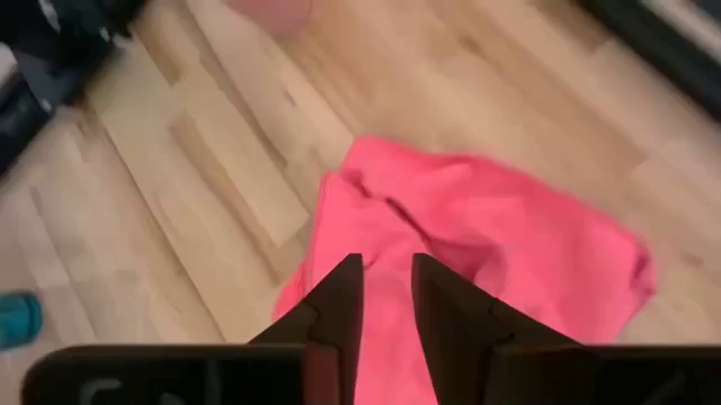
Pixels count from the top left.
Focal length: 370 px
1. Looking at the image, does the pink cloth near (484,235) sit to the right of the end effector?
yes
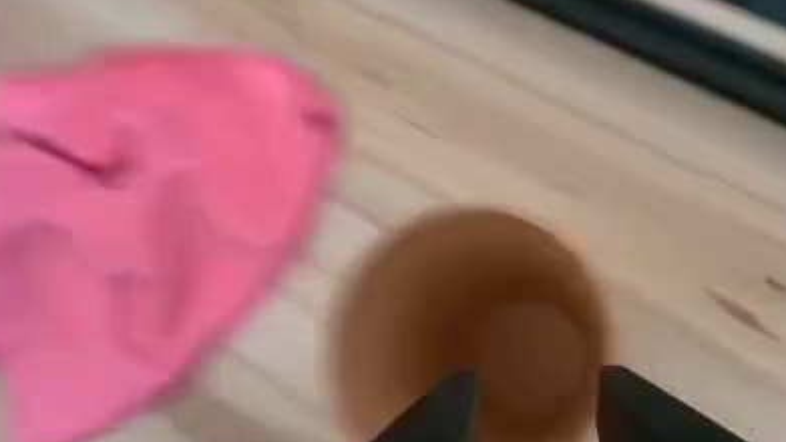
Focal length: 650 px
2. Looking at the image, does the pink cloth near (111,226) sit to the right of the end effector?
no
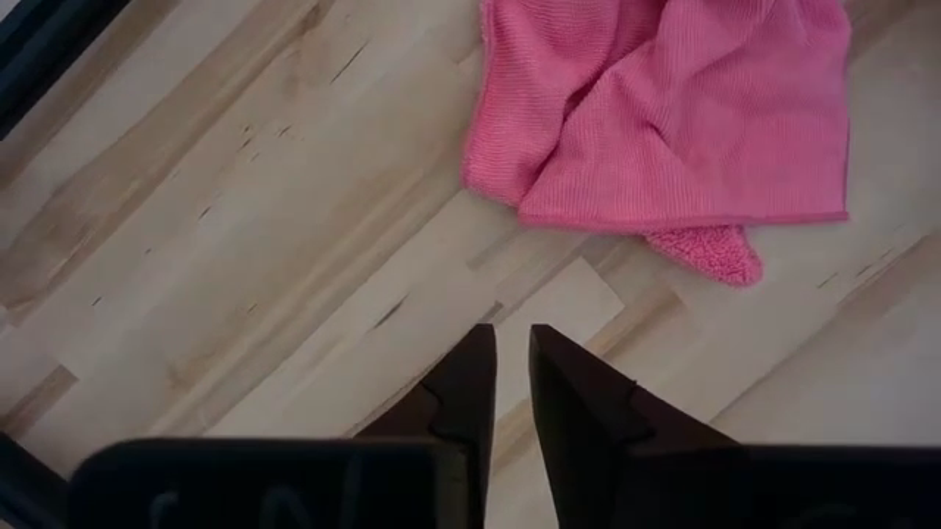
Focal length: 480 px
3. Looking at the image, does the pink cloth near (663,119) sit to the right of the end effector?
yes
